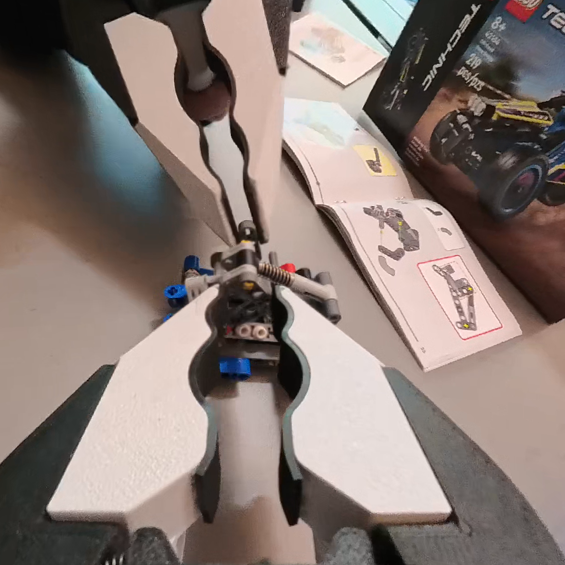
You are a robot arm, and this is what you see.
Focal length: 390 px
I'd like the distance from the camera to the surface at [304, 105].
37.0 centimeters
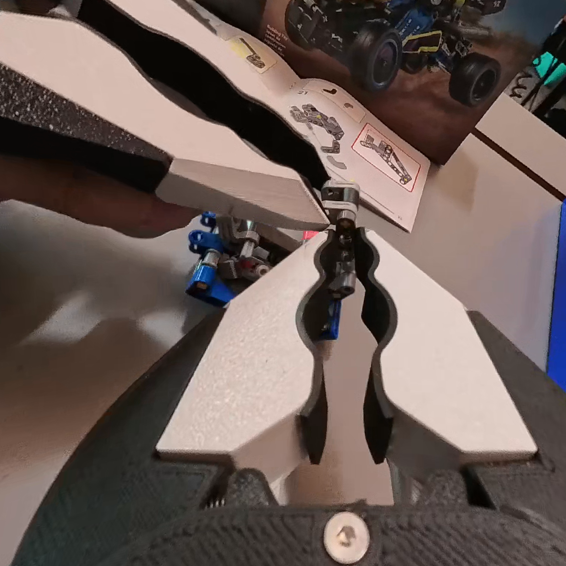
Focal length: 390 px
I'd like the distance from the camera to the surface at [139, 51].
12.2 centimeters
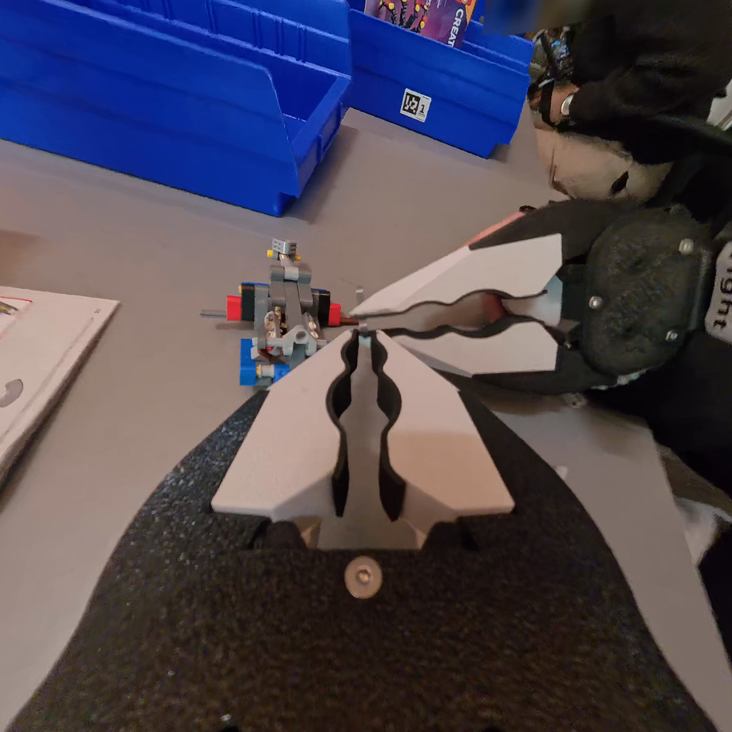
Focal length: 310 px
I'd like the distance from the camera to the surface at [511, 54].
51.0 centimeters
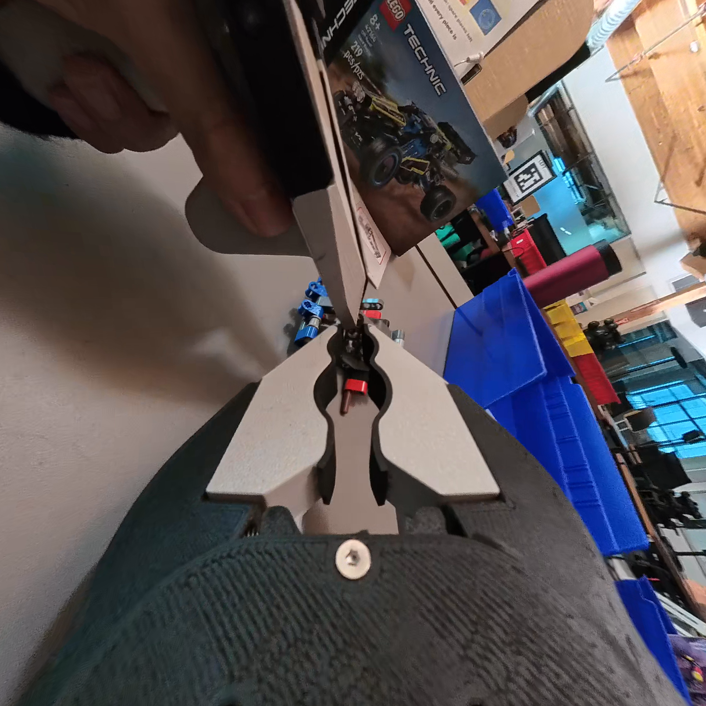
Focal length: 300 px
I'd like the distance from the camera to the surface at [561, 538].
5.6 centimeters
